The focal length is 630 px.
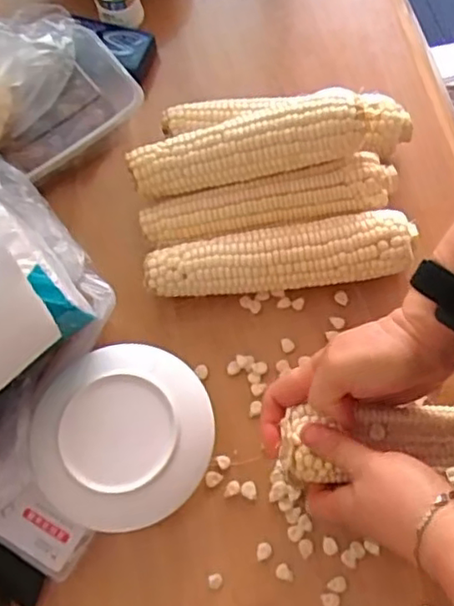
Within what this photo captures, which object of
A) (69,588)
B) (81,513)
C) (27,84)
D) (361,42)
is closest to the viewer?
(81,513)

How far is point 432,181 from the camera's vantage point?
0.542m

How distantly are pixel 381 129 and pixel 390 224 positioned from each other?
9.1 cm

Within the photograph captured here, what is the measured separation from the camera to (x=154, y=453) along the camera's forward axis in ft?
1.393

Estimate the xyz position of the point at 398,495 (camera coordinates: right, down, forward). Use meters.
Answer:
(0.094, 0.104, 0.341)

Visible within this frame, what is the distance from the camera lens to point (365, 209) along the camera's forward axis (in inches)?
19.89

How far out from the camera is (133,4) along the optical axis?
1.987 ft

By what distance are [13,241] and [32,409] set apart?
0.382ft

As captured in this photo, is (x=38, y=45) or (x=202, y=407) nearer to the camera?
(x=202, y=407)

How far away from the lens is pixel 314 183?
50.5 centimetres

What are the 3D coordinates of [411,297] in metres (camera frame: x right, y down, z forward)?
(0.111, -0.003, 0.371)

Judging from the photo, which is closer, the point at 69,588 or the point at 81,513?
the point at 81,513

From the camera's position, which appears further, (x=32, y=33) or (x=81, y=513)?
(x=32, y=33)

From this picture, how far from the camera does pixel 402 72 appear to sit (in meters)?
0.597

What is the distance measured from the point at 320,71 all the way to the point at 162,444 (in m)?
0.383

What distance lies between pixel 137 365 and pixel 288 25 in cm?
38.2

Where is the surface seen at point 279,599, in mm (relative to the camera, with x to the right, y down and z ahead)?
(38, 210, 455)

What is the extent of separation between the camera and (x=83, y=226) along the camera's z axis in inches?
22.03

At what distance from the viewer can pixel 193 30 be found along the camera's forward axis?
629 millimetres

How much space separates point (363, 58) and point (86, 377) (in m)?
0.397

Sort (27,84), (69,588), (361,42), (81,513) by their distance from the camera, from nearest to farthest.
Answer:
(81,513)
(69,588)
(27,84)
(361,42)

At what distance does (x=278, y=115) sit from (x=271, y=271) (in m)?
0.121

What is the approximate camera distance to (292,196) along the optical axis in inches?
19.92
